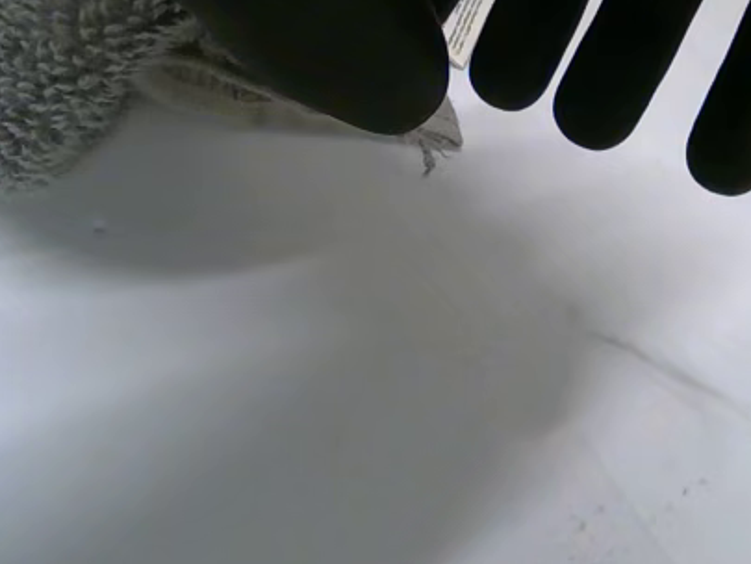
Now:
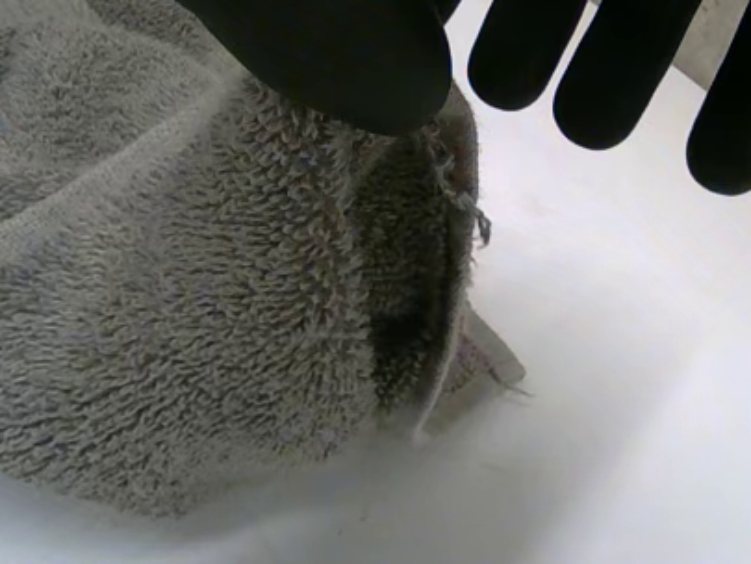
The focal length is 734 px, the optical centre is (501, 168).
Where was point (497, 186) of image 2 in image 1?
out of view
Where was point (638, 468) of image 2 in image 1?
out of view
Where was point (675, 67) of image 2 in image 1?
out of view
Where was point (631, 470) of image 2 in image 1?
out of view
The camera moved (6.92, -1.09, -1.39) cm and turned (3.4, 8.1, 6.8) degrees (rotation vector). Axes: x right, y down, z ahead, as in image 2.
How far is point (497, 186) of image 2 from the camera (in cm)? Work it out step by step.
Same point in image 1: out of view, so can't triangulate
Depth ≈ 35.2 cm
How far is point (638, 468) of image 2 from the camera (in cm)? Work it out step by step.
Same point in image 1: out of view, so can't triangulate
Depth ≈ 25.0 cm
